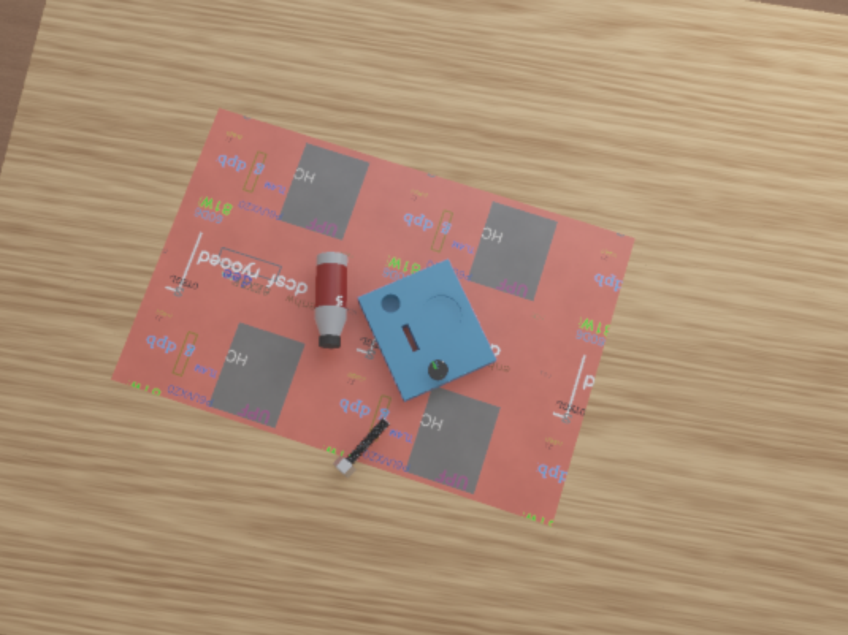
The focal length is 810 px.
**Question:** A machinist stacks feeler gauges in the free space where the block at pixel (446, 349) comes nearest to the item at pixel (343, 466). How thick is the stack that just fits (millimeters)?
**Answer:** 36 mm

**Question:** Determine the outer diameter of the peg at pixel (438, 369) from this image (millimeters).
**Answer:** 27 mm

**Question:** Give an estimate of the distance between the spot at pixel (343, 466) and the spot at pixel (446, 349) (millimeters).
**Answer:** 210 mm

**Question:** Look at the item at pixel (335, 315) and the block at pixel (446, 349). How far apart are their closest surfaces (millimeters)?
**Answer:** 14 mm

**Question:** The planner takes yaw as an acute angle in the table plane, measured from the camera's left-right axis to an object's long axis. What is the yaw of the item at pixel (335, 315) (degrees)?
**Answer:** 90°

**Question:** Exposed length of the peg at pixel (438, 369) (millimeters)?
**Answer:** 7 mm

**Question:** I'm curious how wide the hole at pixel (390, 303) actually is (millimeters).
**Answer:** 27 mm

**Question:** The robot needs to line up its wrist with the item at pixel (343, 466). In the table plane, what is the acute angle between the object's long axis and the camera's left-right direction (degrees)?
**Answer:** 48°

